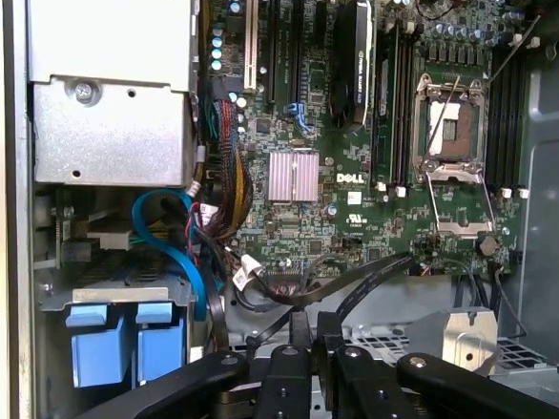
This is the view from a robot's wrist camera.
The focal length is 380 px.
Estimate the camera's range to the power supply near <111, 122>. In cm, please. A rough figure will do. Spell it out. seventeen centimetres
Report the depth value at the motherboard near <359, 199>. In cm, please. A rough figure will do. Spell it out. thirty-five centimetres
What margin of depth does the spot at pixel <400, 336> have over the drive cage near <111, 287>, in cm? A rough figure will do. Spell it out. eighteen centimetres
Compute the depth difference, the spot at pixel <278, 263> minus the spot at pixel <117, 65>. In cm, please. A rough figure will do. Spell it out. seventeen centimetres
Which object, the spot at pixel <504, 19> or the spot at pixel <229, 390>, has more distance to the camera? the spot at pixel <504, 19>
